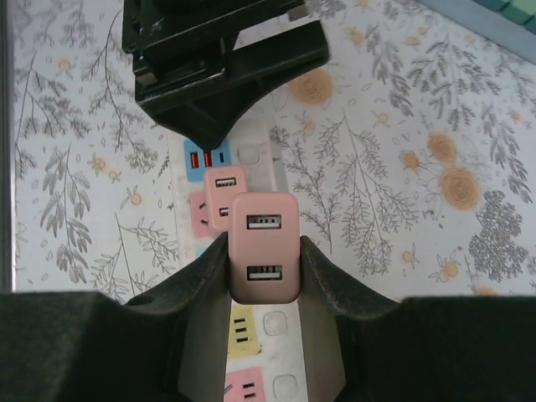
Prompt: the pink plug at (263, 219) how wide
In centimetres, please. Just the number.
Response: 2.5

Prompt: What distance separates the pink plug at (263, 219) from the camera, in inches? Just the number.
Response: 4.6

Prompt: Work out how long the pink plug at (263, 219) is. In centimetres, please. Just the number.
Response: 3.9

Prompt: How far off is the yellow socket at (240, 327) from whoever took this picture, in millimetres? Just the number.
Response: 225

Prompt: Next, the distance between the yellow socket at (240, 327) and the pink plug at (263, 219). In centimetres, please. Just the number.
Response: 13.6

